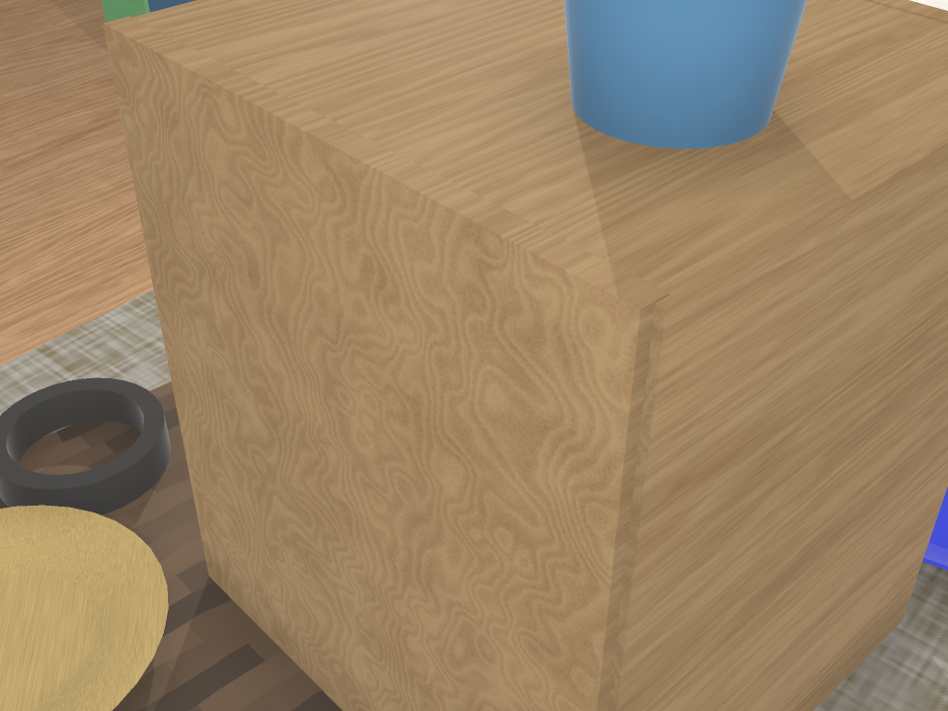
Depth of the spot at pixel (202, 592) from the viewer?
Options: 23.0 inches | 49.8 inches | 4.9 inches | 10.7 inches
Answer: 23.0 inches
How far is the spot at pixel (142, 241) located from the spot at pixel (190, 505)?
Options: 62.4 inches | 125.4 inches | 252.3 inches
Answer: 62.4 inches
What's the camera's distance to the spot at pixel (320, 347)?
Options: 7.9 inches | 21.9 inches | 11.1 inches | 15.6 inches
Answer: 15.6 inches
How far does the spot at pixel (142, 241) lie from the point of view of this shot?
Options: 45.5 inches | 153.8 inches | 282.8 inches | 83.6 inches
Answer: 83.6 inches
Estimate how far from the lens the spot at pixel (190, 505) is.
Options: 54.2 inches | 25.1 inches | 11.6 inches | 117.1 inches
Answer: 25.1 inches
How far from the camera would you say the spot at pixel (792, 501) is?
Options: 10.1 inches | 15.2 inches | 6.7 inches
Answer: 15.2 inches
